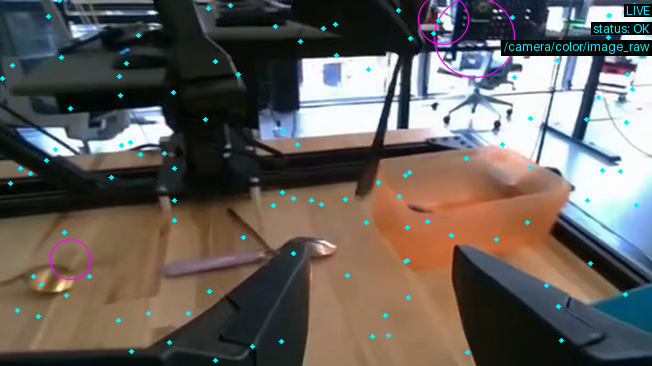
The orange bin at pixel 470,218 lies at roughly 0.41 m from the camera.
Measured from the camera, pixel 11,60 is 2.41 m away.
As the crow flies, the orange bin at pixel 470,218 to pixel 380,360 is 0.17 m.
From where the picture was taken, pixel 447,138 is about 0.69 m away.
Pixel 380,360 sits 0.32 m from the camera.
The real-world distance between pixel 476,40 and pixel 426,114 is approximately 1.35 m.
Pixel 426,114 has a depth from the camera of 3.45 m.
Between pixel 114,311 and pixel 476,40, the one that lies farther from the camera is pixel 476,40.
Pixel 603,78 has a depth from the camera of 3.52 m.
